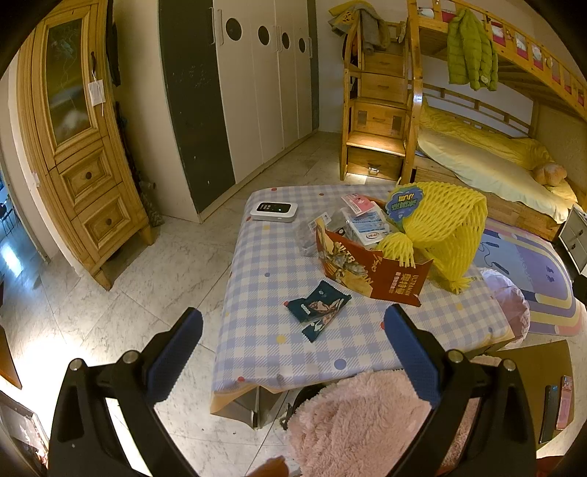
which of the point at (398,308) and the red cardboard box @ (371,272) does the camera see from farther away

The red cardboard box @ (371,272).

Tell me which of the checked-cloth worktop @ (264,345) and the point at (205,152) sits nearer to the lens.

The checked-cloth worktop @ (264,345).

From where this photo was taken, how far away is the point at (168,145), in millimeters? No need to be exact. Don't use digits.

Nine hundred eleven millimetres.

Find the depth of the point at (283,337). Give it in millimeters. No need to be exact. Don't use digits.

Two hundred seventy-six millimetres.

